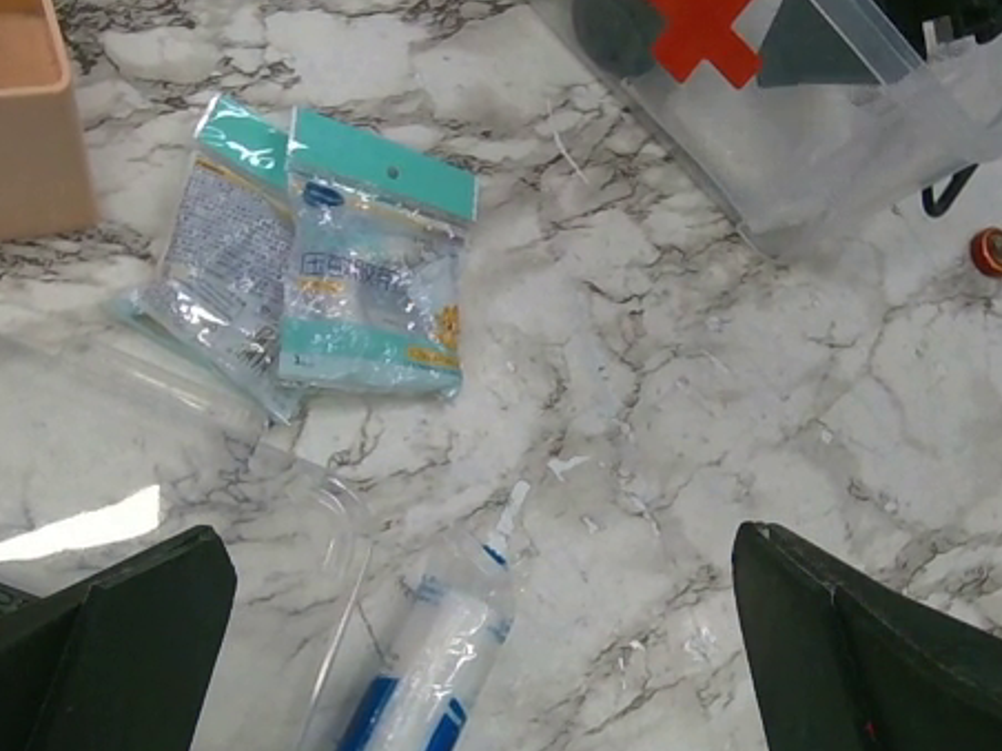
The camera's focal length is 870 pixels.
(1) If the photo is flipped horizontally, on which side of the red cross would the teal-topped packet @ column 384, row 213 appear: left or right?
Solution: right
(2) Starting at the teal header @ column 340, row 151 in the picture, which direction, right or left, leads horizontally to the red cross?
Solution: right
